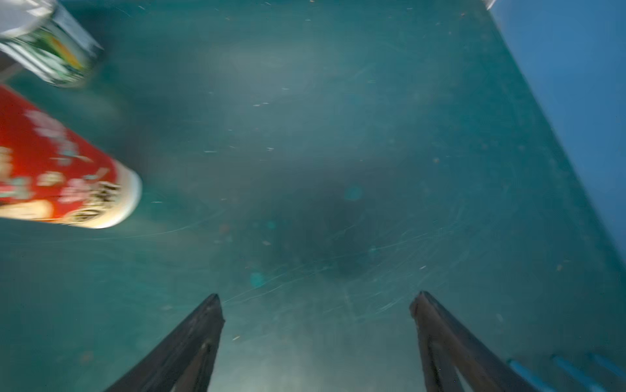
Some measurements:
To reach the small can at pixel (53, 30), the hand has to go left.
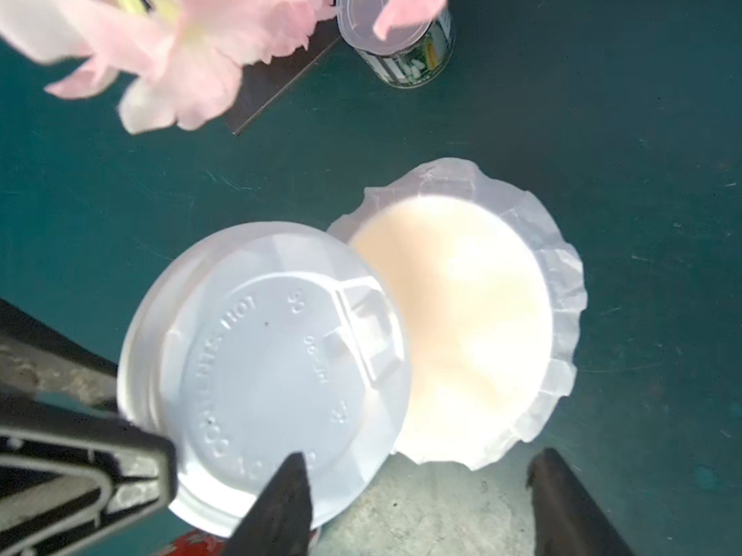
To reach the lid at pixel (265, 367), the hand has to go left.
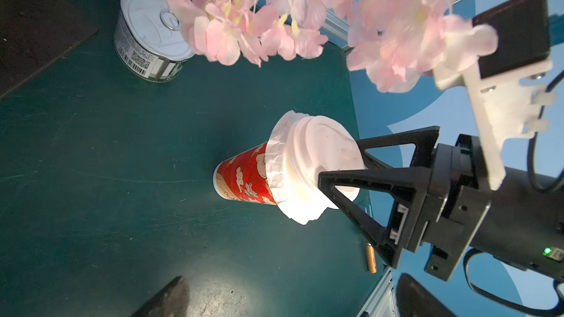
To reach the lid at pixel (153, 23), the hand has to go left.
